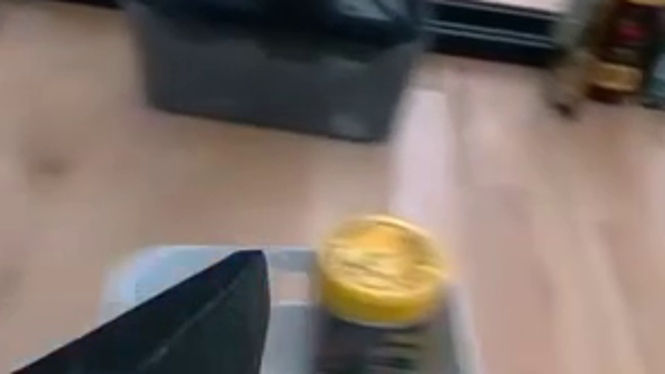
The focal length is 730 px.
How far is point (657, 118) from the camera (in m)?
0.61
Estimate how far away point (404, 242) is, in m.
0.28
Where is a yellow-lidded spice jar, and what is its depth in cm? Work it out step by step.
Pixel: (382, 257)
Edge pixels: (313, 335), (423, 344)
Size in the image = √((423 - 313)² + (344 - 335)²) = 110 px
Actual size ≈ 4.3 cm
Distance = focal length × actual size / size in the image = 730 × 4.3 / 110 = 28.5 cm
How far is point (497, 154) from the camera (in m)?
0.53
